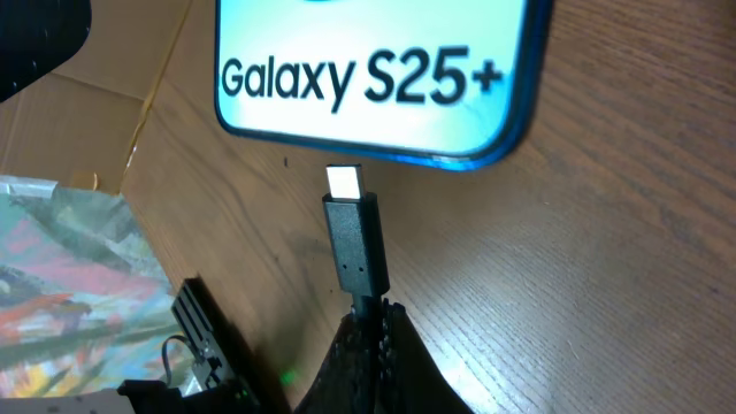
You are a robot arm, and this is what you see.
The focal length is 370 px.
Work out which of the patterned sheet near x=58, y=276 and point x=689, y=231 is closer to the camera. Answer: point x=689, y=231
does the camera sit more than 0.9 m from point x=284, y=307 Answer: no
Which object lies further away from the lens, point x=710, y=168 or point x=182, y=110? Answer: point x=182, y=110
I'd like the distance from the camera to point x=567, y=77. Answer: 0.285 m
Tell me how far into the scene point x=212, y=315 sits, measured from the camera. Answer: 0.508 m
